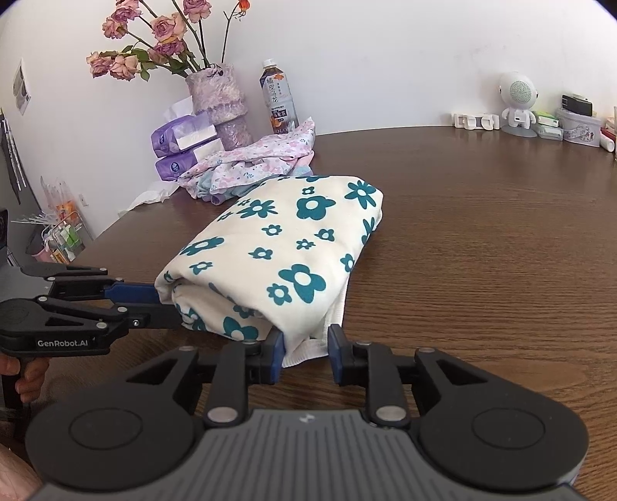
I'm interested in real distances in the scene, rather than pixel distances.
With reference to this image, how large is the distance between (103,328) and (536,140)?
0.688 m

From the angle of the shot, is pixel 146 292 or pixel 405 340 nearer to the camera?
pixel 405 340

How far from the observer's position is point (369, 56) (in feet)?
1.660

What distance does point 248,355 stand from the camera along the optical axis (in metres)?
0.096

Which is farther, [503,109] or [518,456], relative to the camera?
[503,109]

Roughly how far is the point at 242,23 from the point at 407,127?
0.485 meters

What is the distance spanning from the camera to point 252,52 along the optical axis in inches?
22.43

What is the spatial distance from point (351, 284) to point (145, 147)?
3.421ft

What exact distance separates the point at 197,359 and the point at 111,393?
33 millimetres

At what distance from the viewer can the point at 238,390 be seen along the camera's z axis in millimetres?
66

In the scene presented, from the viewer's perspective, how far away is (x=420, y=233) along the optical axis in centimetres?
24.7

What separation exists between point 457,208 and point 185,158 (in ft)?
1.710

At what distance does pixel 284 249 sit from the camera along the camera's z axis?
0.168 meters

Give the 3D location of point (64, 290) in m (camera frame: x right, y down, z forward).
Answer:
(-0.198, 0.023, 0.171)

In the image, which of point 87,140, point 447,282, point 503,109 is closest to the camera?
point 447,282

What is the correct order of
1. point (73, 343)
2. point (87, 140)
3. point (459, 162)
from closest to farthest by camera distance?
1. point (73, 343)
2. point (459, 162)
3. point (87, 140)

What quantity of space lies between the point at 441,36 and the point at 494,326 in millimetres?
600

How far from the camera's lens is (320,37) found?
50.7 centimetres

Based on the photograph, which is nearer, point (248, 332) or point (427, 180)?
point (248, 332)

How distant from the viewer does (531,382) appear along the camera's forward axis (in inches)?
4.46

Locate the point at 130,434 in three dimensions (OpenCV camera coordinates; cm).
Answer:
(-3.6, 3.5, 4.3)

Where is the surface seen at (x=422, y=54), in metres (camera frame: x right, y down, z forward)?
(0.242, -0.438, 0.462)

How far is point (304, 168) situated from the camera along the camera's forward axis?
0.406 metres
